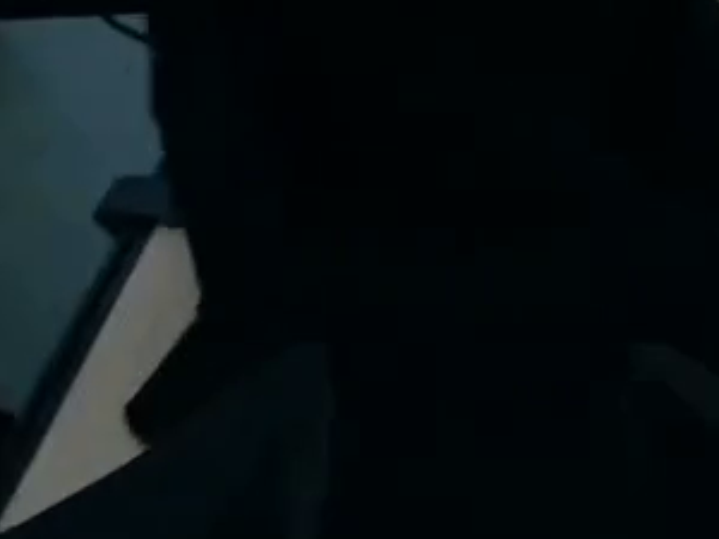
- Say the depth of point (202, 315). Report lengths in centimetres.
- 33.7 cm
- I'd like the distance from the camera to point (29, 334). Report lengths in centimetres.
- 152.6 cm
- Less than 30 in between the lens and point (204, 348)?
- yes
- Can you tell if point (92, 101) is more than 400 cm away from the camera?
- no
